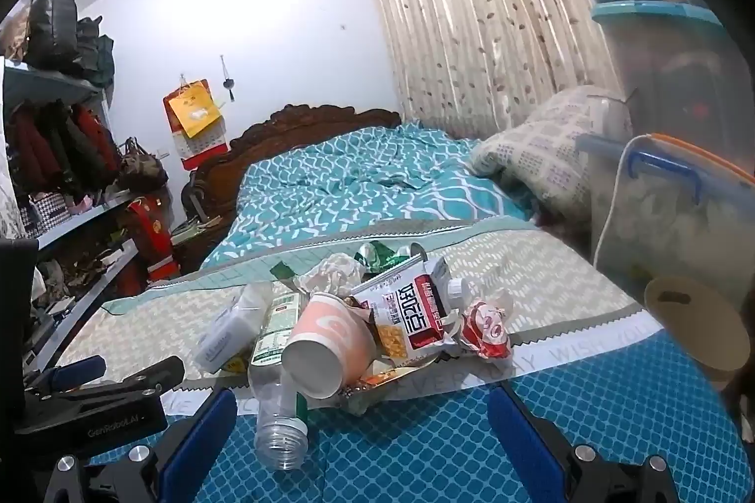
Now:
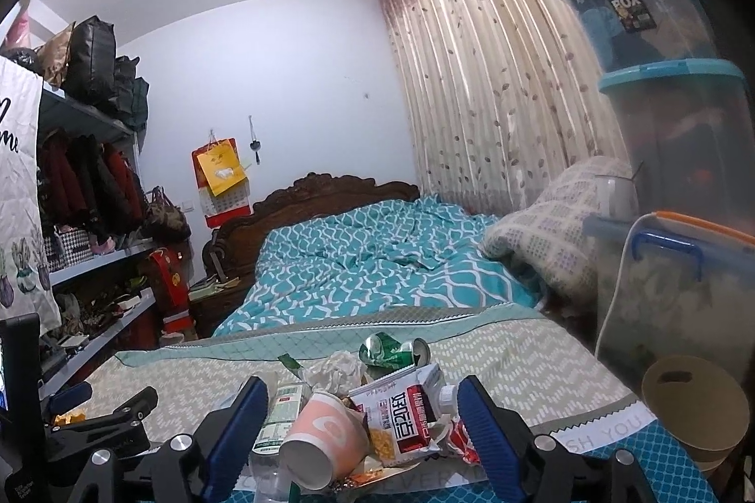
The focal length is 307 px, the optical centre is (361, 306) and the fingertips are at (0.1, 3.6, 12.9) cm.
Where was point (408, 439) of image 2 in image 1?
[420, 333]
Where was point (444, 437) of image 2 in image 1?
[457, 333]
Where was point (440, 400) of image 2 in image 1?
[449, 293]
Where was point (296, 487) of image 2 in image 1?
[303, 399]
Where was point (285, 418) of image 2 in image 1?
[284, 326]
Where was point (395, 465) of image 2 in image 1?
[408, 364]
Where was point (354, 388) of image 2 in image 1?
[356, 286]
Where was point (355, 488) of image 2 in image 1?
[367, 392]
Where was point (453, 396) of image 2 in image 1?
[462, 289]
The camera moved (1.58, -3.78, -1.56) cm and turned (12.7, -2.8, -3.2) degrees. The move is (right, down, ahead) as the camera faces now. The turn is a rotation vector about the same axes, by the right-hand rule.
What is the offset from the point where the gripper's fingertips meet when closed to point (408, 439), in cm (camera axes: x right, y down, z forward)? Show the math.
Match in image 1: (420, 333)
Lens distortion: too large to triangulate
Depth: about 24.5 cm
Right of the camera: about 4.1 cm
Down from the camera: about 11.5 cm
From the fingertips = (right, down, depth) - fingertips = (4.1, 11.5, 24.5) - (0.1, 3.6, 12.9) = (4.0, 7.9, 11.6) cm
Between the fingers? no
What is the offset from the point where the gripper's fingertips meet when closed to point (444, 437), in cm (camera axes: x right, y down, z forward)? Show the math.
Match in image 1: (457, 333)
Lens distortion: too large to triangulate
Depth: about 26.2 cm
Right of the camera: about 7.9 cm
Down from the camera: about 12.3 cm
From the fingertips = (right, down, depth) - fingertips = (7.9, 12.3, 26.2) - (0.1, 3.6, 12.9) = (7.8, 8.7, 13.3) cm
Between the fingers? no
